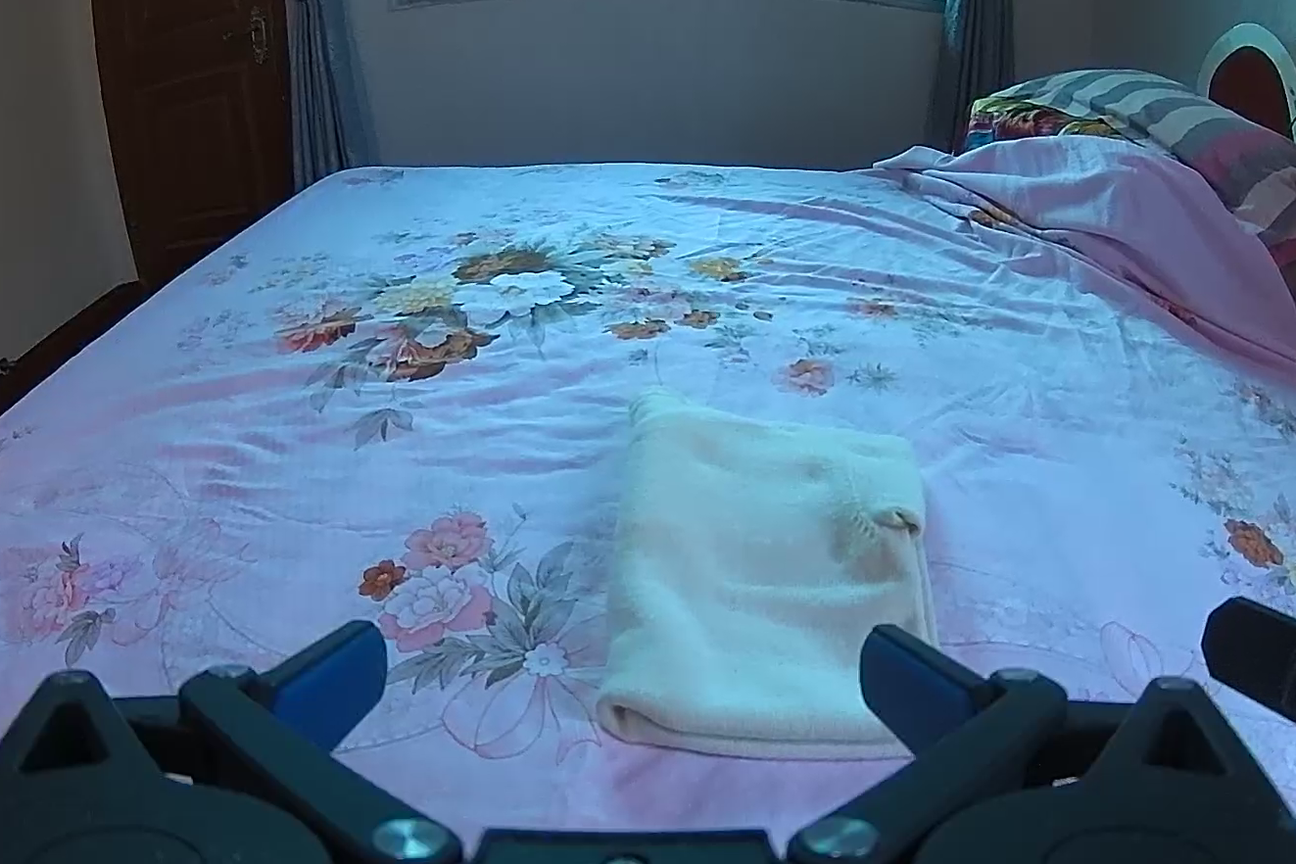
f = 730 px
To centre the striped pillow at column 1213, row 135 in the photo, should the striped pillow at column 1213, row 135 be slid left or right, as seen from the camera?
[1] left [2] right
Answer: 1
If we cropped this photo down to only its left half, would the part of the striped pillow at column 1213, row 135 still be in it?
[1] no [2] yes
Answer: 1
